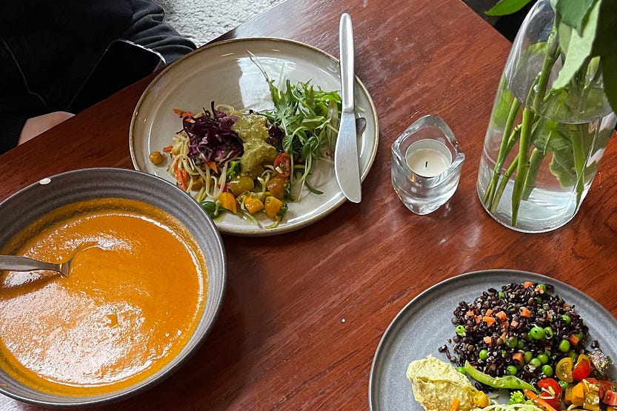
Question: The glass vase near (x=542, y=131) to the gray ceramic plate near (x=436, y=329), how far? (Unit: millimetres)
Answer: 171 millimetres

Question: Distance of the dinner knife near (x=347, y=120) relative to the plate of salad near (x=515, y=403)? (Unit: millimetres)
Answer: 286 millimetres

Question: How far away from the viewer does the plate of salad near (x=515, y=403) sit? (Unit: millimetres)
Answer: 731 millimetres

